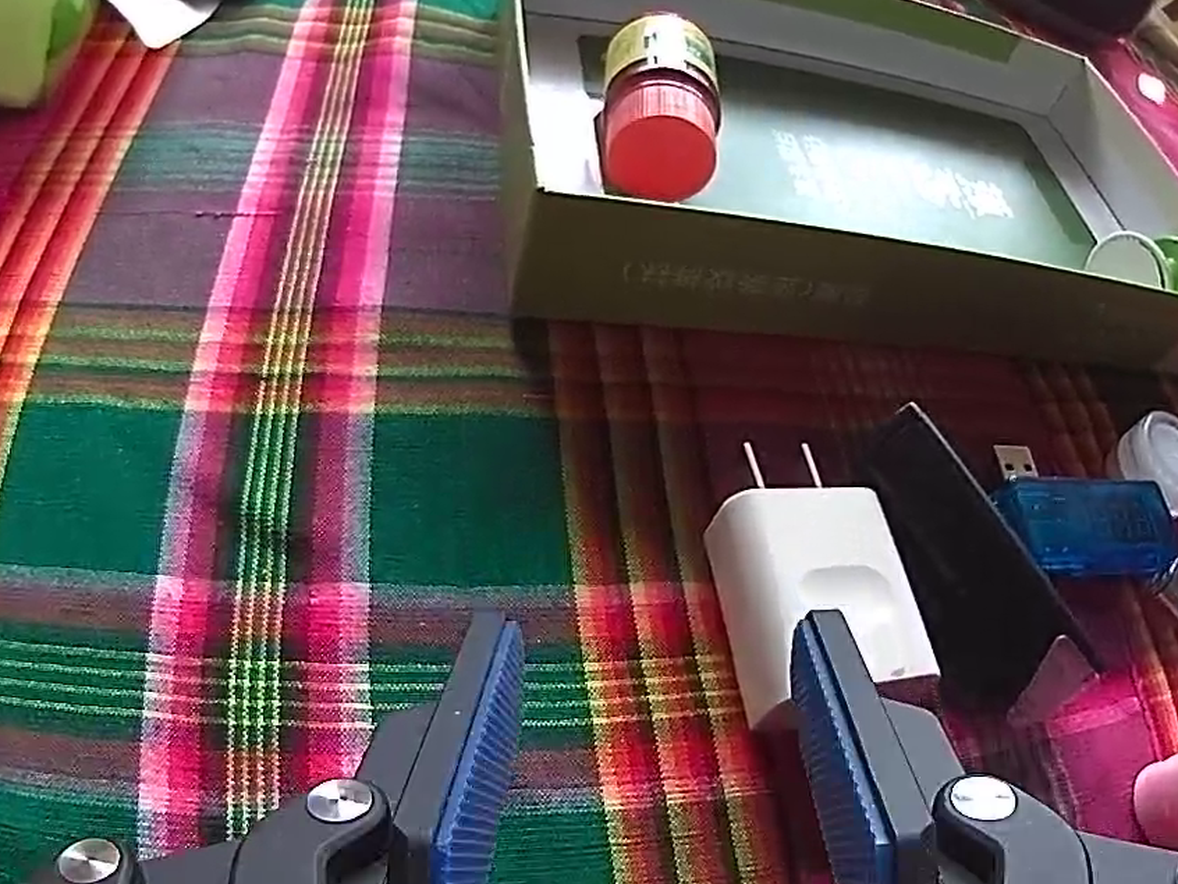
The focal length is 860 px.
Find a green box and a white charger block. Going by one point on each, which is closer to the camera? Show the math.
Green box: pixel (919, 174), depth ≈ 26.6 cm
White charger block: pixel (788, 551), depth ≈ 14.3 cm
Compare the depths: 14.3 < 26.6
Closer: white charger block
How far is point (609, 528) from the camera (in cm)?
16.0
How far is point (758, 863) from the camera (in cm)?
12.7
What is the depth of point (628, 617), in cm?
15.0
